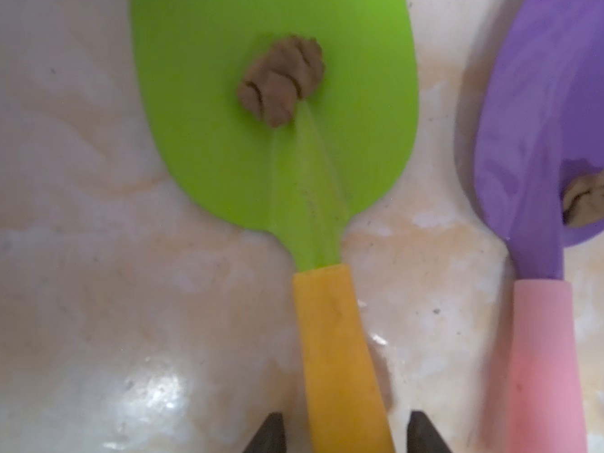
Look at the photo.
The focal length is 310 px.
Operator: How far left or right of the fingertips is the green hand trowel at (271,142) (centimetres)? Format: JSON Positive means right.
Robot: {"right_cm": -2.0}
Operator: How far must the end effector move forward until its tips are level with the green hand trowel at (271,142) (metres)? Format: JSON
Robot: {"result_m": 0.029}
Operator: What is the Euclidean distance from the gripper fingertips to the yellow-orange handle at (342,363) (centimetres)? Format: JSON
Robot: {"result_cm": 3.1}
